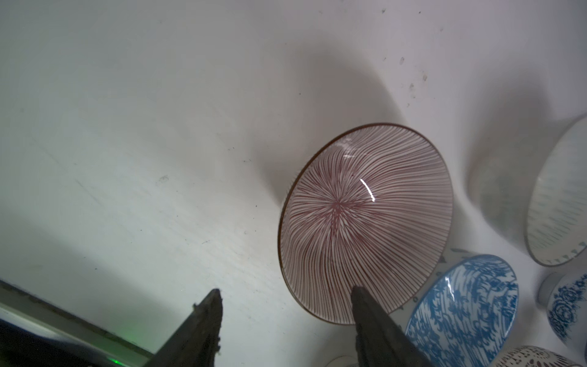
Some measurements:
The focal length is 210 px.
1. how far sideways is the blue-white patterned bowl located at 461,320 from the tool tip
About 166 mm right.
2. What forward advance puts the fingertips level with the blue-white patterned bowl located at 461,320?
Approx. 58 mm.
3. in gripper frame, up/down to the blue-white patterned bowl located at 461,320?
114 mm down in the wrist view.
